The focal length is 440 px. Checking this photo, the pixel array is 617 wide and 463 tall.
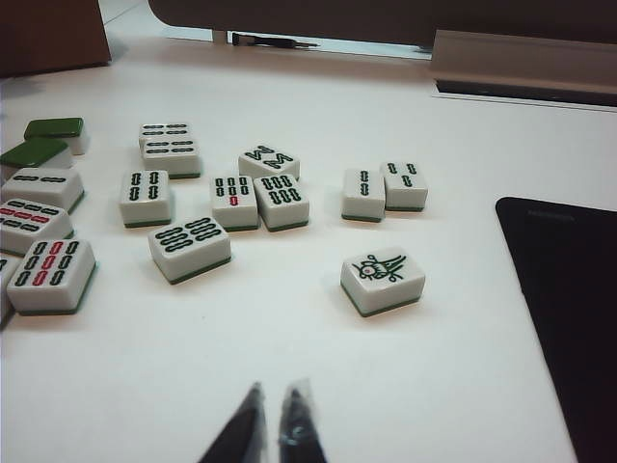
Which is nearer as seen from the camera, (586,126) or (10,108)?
(10,108)

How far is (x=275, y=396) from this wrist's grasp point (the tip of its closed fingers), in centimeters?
13.6

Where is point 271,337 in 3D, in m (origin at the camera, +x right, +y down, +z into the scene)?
(-0.026, 0.060, 0.252)

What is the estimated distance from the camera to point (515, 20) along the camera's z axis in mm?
632

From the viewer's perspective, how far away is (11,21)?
495 millimetres

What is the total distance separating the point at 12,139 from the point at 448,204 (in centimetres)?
40.6

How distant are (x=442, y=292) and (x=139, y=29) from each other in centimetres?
68.6

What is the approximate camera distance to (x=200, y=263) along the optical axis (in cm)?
28.3

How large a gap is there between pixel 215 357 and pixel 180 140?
21.8 cm

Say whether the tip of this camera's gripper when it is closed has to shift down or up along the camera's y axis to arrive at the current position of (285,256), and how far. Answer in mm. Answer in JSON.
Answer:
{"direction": "up", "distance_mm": 21}

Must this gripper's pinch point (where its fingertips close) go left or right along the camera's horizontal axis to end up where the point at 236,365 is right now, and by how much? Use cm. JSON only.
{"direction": "left", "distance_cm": 3.4}

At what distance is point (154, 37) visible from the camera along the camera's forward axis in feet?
2.281

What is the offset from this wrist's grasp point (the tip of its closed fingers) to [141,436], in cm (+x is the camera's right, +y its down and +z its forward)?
(-7.2, 5.6, 10.8)

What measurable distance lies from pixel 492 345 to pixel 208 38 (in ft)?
2.141

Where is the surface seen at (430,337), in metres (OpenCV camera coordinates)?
(0.067, 0.062, 0.259)

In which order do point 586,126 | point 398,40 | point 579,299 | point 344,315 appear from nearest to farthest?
point 344,315
point 579,299
point 586,126
point 398,40

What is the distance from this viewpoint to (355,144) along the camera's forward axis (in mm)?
451

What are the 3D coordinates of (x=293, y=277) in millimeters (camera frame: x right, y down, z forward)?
(-16, 30, 291)

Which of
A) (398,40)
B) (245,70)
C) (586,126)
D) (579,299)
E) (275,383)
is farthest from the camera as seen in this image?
(398,40)

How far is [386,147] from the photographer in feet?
1.480

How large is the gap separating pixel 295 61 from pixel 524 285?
484 millimetres

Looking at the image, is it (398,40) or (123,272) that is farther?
(398,40)

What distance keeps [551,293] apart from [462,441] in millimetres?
133

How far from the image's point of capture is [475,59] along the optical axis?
2.094 feet

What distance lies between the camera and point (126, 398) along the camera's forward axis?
217 millimetres

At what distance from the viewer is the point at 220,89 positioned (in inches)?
21.49

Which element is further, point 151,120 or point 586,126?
point 586,126
